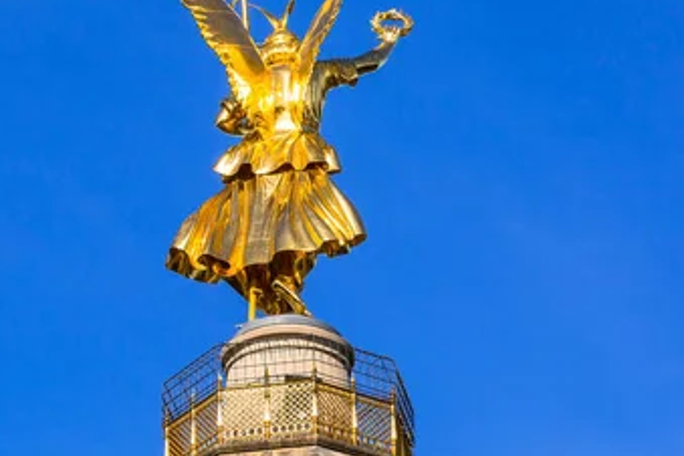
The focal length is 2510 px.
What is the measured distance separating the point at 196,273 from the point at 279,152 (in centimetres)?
254

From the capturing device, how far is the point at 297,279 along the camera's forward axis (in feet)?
139

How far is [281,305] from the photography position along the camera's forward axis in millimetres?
42417

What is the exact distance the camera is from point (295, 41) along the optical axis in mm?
44706

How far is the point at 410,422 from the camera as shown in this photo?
40.8m

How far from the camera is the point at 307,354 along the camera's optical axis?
40.1m

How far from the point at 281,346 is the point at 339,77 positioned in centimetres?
705

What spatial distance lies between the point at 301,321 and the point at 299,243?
1.95m

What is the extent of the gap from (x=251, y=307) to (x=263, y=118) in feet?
11.9

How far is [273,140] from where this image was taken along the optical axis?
43652 millimetres

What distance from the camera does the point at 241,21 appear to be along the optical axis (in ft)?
147

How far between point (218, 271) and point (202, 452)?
16.0 ft

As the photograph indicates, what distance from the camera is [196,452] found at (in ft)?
128

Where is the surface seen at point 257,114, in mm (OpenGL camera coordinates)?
(-1488, 2002, -43993)

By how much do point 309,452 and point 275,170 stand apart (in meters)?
6.54

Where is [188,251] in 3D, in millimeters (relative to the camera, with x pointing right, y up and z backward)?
(-2635, -399, -43010)

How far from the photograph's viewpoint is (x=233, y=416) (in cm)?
3923

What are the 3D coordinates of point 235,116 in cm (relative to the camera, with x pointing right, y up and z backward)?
(-192, 201, -4489)
